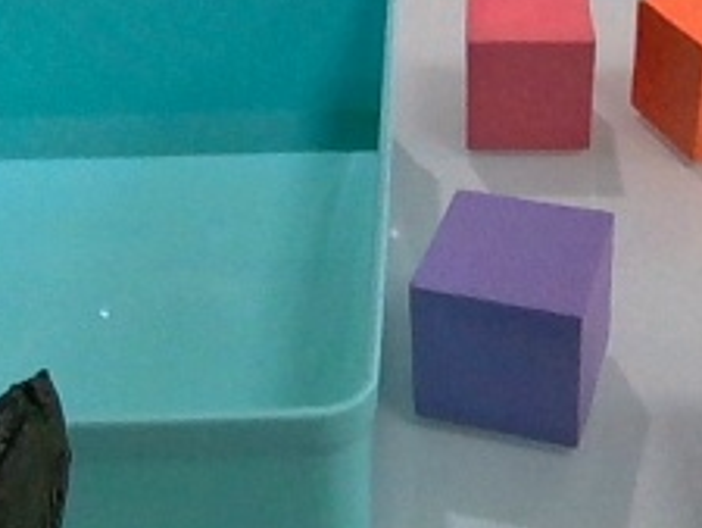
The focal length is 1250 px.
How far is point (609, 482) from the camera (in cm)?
41.8
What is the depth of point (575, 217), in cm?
44.1
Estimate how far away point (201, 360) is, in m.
0.473
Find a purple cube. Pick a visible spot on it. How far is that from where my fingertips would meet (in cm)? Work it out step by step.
Where the fingertips would meet: at (535, 361), depth ≈ 10.2 cm
Purple cube: at (513, 313), depth ≈ 40.2 cm
Forward = object depth - fingertip depth = 40.2 - 10.2 = 30.0 cm
Right of the fingertips ≈ 1.9 cm
Down from the fingertips ≈ 4.8 cm
Straight-line distance = √(forward² + right² + down²) = √(30.0² + 1.9² + 4.8²) = 30.4 cm
